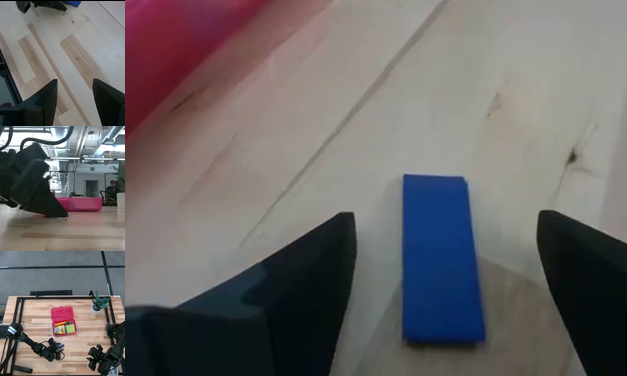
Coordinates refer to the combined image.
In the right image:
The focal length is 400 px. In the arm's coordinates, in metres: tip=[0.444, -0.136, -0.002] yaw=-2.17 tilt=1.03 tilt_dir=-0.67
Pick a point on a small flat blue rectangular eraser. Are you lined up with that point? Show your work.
Small flat blue rectangular eraser: pixel (442, 257)
Going straight down, the gripper lands at: (442, 233)
Offset right in the image ≈ 0.000 m
Offset up in the image ≈ -0.006 m
Image right, in the arm's axes = (cos(yaw), sin(yaw)) = (cos(-2.17), sin(-2.17)) = (-0.564, -0.826)
Image up, in the arm's axes = (-sin(yaw), cos(yaw)) = (0.826, -0.564)
Move = offset right · image right + offset up · image up = 0.000 · (-0.564, -0.826) + (-0.006) · (0.826, -0.564) = (-0.005, 0.003) m
Target = tip + move = (0.444, -0.136) + (-0.005, 0.003) = (0.439, -0.133) m
Distance to move = √((-0.005)² + 0.003²) = 0.006 m
Lined up (within 0.02 m)? 0.006 < 0.02, so yes
